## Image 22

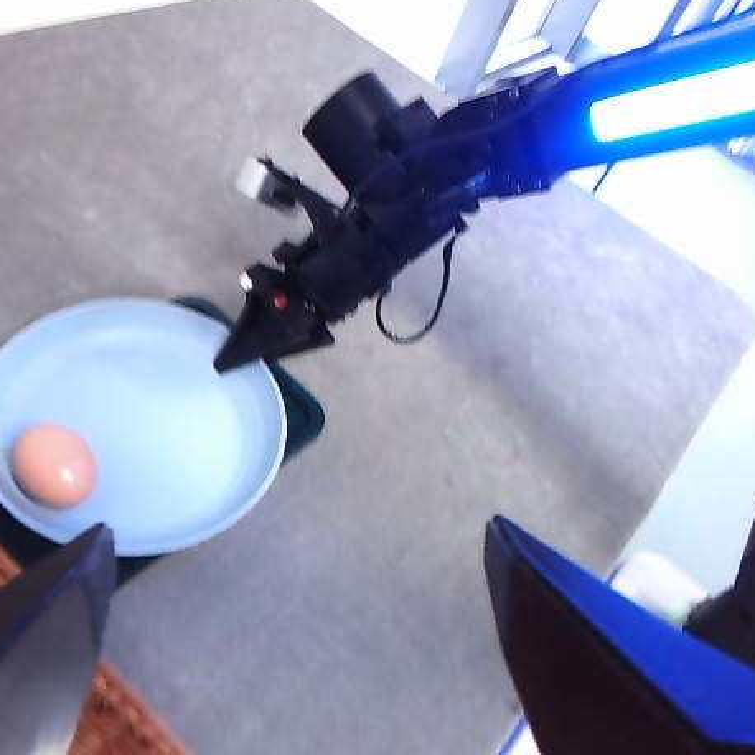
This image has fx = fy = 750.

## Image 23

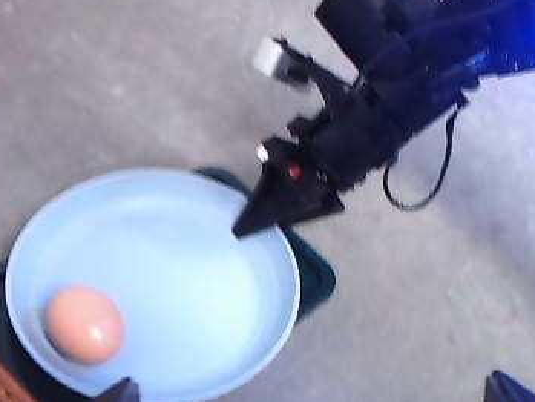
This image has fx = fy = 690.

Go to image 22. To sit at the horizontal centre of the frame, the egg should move right.
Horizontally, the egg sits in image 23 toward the left.
